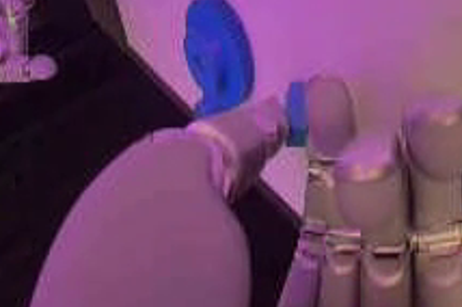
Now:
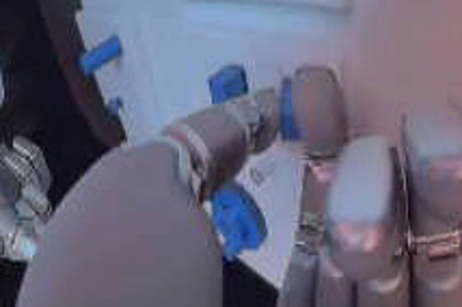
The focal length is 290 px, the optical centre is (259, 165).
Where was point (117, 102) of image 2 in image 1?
out of view
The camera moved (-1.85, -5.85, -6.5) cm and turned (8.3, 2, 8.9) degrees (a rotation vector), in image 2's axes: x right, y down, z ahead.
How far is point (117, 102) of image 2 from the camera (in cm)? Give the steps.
Same point in image 1: out of view, so can't triangulate
Depth by eye ~ 28.3 cm
